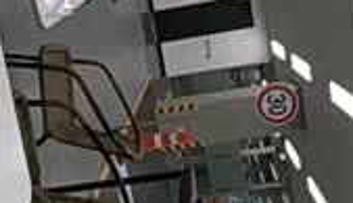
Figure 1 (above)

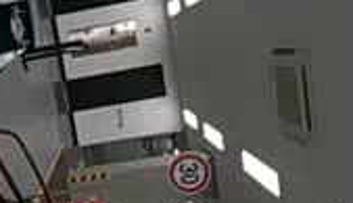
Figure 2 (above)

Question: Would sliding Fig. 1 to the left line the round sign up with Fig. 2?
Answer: Yes.

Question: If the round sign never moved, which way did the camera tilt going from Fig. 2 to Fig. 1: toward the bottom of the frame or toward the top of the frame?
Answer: Toward the bottom of the frame.

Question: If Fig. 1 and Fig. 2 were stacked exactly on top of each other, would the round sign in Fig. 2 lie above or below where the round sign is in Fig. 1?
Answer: Below.

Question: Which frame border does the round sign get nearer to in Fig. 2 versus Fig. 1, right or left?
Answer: Left.

